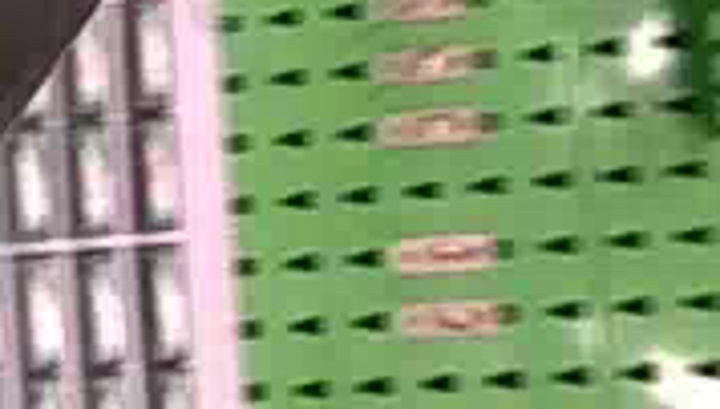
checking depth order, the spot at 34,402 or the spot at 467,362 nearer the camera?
The spot at 34,402
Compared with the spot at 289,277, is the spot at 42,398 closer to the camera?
Yes
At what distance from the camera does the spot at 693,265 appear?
~69 cm
